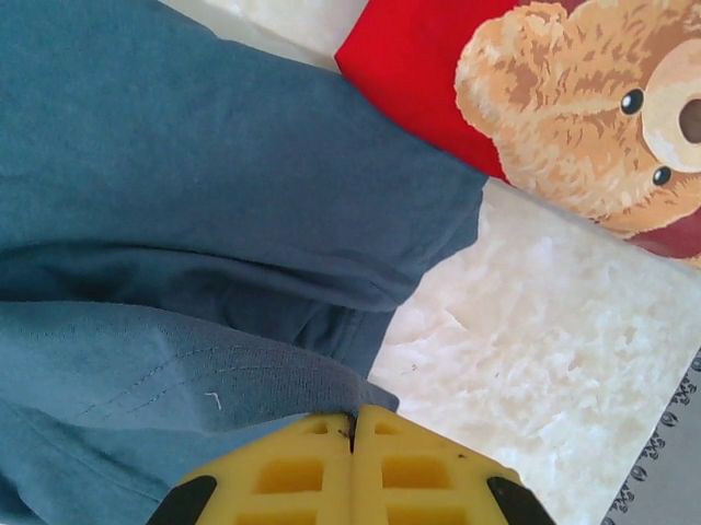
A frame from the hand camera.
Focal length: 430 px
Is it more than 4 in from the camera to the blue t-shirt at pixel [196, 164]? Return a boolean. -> true
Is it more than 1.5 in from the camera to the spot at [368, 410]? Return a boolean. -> true
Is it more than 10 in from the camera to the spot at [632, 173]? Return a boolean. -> false
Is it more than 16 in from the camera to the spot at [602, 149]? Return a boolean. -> false
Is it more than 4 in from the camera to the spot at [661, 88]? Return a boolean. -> true
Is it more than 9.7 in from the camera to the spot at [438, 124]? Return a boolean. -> false
